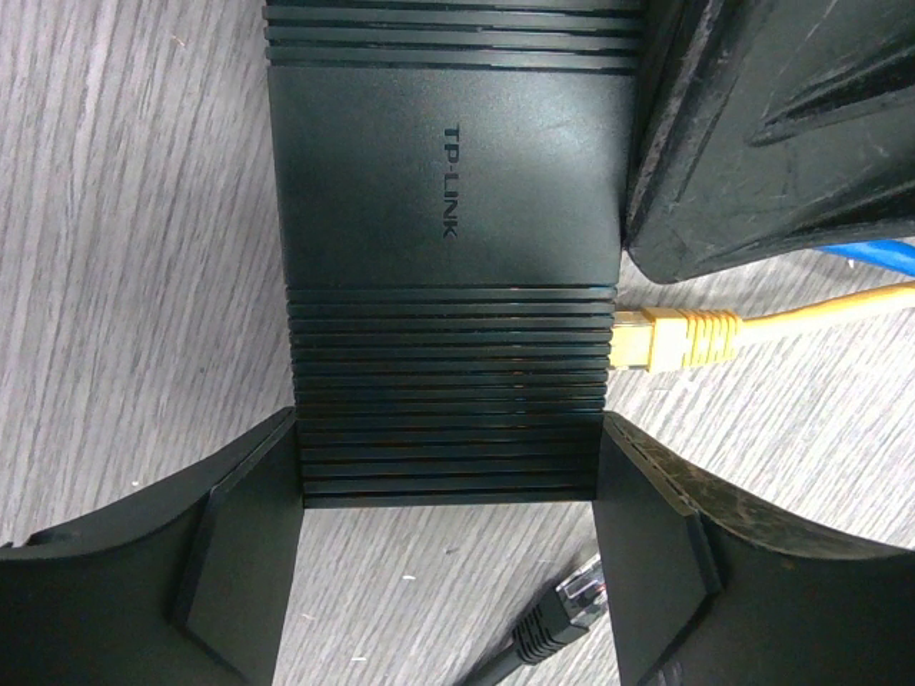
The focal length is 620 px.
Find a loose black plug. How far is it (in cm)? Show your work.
Position in the image: (562, 612)
Edges: (523, 615), (561, 650)
Size in the image = √((561 − 523)² + (650 − 615)²) = 52 px
Physical size ≈ 1.4 cm
Distance from the camera = focal length × physical size / size in the image = 620 × 1.4 / 52 = 16.7 cm
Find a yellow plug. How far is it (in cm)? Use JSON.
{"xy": [675, 340], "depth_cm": 13.8}
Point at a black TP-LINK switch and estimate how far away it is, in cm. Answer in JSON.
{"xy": [453, 215], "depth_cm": 11.3}
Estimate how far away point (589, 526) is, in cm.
17.7
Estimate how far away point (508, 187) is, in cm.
11.2
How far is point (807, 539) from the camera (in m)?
0.069
